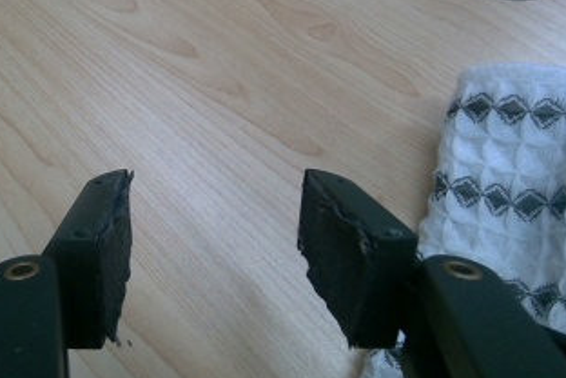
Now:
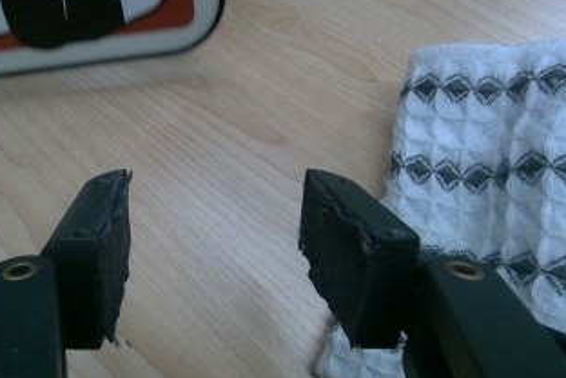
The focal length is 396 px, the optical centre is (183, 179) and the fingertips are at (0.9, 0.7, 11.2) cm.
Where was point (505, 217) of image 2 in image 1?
[562, 249]
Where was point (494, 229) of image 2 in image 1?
[548, 260]
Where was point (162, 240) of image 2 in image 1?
[188, 242]
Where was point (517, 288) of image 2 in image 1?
out of view
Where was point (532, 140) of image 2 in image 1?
out of view
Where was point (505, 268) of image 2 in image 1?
[562, 302]
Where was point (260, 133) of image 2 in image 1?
[297, 144]
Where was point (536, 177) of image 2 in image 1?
out of view
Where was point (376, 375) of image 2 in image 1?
out of view
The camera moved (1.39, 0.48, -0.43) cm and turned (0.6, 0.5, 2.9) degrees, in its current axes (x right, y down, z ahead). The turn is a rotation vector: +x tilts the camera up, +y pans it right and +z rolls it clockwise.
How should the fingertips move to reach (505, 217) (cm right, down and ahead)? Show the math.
Same point in image 1: (562, 249)
Lens distortion: small
Without the rotation = (562, 249) rotated by (-0.6, -0.5, -2.9) degrees = (559, 234)
Disparity in x = 559 - 505 = 54 px
Pixels from centre = 559 - 183 = 376 px
Depth = (focal length * move right - pixels from centre * move ahead) / disparity = (396 * 1.39 - 376 * (-0.43)) / 54 = (550.44 - (-161.68)) / 54 = 712.12 / 54 = 13.2 cm
Right of the camera = (x - centre x) * depth / focal length = (505 - 183) * 13.2 / 396 = 10.7 cm
Down from the camera = (y - centre y) * depth / focal length = (217 - 179) * 13.2 / 396 = 1.3 cm
From the fingertips = (right, down, depth) - fingertips = (10.7, 1.3, 13.2) - (0.9, 0.7, 11.2) = (9.8, 0.6, 2.0) cm
Would closing now pinch that exact spot? no
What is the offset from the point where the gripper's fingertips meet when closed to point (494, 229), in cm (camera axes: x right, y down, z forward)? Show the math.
Same point in image 1: (548, 260)
Lens distortion: small
Without the rotation = (548, 260) rotated by (-0.6, -0.5, -2.9) degrees = (546, 245)
Disparity in x = 546 - 494 = 52 px
Pixels from centre = 546 - 183 = 363 px
Depth = (focal length * move right - pixels from centre * move ahead) / disparity = (396 * 1.39 - 363 * (-0.43)) / 52 = (550.44 - (-156.09)) / 52 = 706.53 / 52 = 13.6 cm
Right of the camera = (x - centre x) * depth / focal length = (494 - 183) * 13.6 / 396 = 10.7 cm
Down from the camera = (y - centre y) * depth / focal length = (229 - 179) * 13.6 / 396 = 1.7 cm
From the fingertips = (right, down, depth) - fingertips = (10.7, 1.7, 13.6) - (0.9, 0.7, 11.2) = (9.8, 1.0, 2.4) cm
Would closing now pinch that exact spot? no
